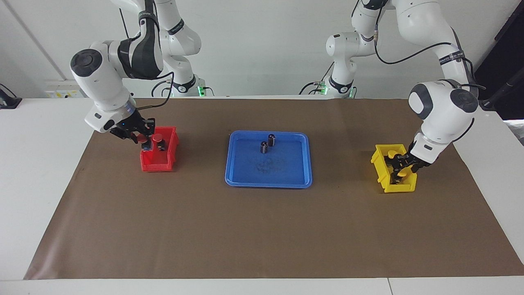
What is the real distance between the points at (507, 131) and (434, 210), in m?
0.643
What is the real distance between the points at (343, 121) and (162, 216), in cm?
86.0
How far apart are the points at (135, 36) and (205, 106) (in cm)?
57.3
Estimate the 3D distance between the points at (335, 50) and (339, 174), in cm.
55.8
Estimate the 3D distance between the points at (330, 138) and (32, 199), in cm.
117.9
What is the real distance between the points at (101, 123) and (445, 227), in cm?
114.4
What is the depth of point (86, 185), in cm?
95.1
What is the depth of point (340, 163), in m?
1.033
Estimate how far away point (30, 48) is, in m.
1.652
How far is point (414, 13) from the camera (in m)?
0.713
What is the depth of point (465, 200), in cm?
95.2
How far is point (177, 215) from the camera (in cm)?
89.5
